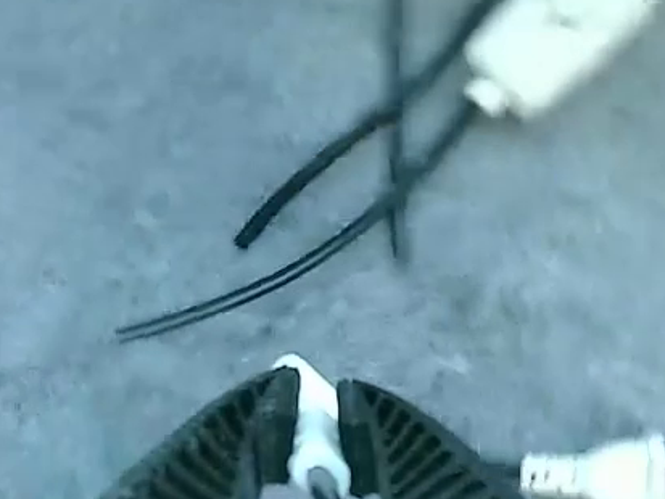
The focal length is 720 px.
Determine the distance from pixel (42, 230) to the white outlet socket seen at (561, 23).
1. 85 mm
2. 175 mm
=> 2.
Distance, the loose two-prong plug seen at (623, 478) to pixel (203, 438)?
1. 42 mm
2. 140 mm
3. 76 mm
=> 2.
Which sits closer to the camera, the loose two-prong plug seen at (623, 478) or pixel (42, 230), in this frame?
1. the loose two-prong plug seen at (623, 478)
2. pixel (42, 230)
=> 1.
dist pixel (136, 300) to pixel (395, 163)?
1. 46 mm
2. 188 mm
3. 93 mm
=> 3.
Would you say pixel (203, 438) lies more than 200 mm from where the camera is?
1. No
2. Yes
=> 1.
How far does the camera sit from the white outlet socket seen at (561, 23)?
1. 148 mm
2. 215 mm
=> 2.
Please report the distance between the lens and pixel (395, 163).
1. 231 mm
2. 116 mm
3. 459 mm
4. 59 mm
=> 1.
